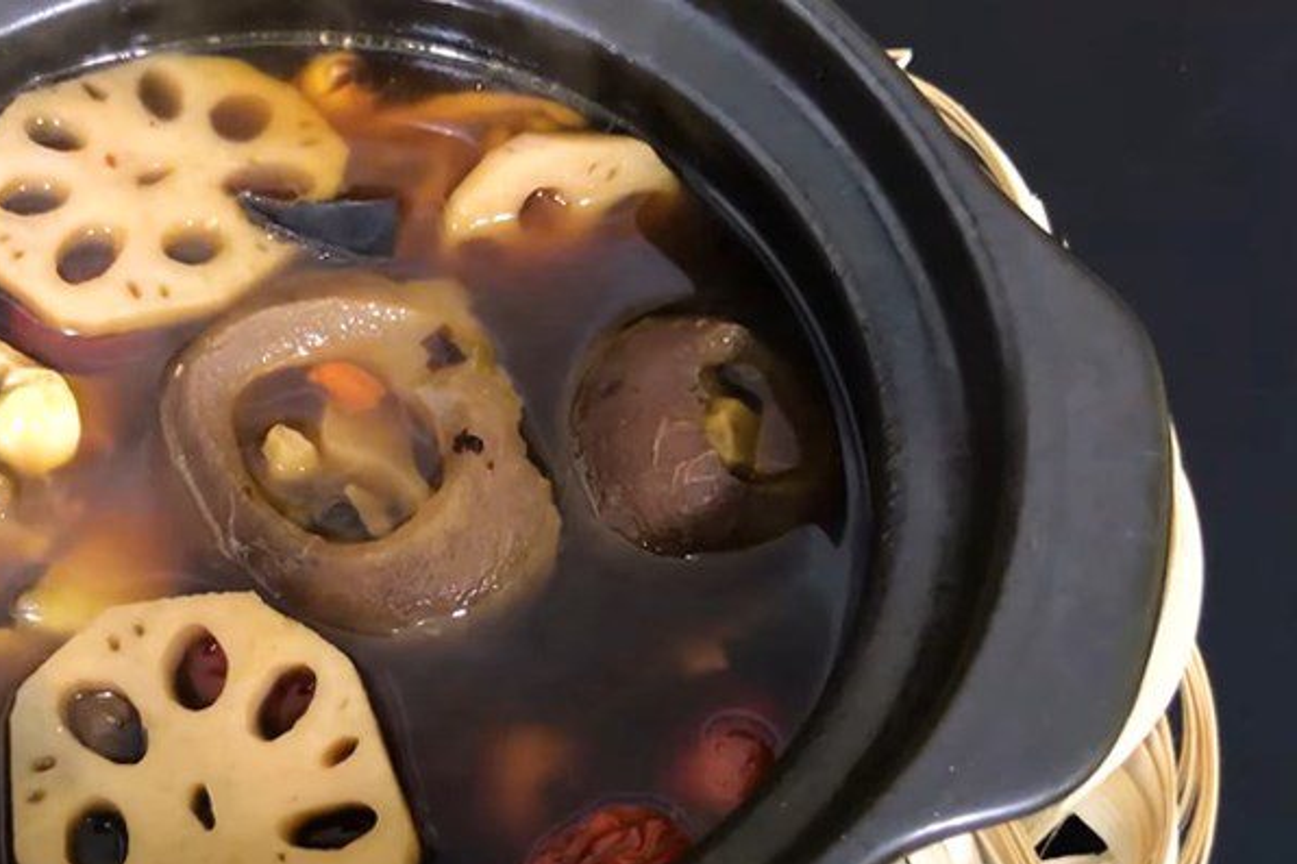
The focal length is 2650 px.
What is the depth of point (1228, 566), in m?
0.587
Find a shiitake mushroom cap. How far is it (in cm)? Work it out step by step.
Position in the image: (699, 438)
Endpoints: (579, 386), (834, 495)
Span in pixels = √((834 − 579)² + (495 − 386)²) = 277 px
True span ≈ 4.9 cm
Depth = focal length × true span / span in pixels = 2650 × 4.9 / 277 = 46.9 cm
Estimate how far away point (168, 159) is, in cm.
51.0
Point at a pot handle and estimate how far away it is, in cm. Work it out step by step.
Position in the image: (1063, 538)
Endpoints: (1023, 812), (1082, 270)
Span in pixels = √((1082 − 1023)² + (812 − 270)²) = 545 px
True span ≈ 8.4 cm
Depth = focal length × true span / span in pixels = 2650 × 8.4 / 545 = 40.8 cm
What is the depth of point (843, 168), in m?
0.470
